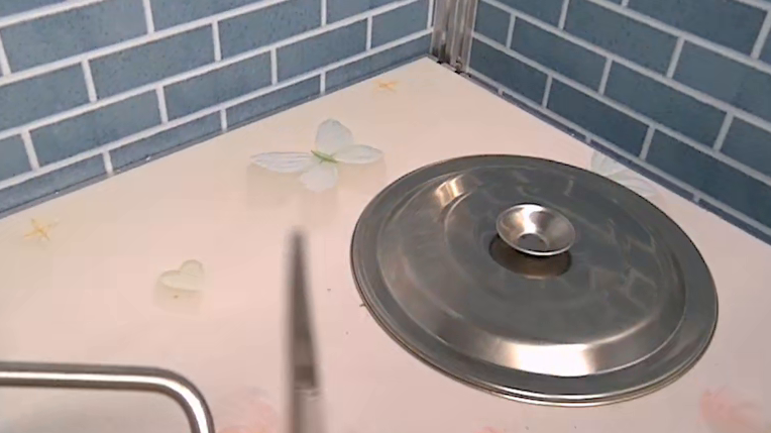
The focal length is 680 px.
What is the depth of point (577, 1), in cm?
64.1
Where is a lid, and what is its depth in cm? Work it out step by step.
Location: (528, 276)
Endpoints: (357, 224), (711, 333)
Apparent span = √((711 − 357)² + (333 − 224)²) = 370 px
Physical span ≈ 25.6 cm
Distance = focal length × physical span ÷ apparent span = 680 × 25.6 ÷ 370 = 47.0 cm
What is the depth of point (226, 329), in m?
0.464
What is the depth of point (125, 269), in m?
0.506
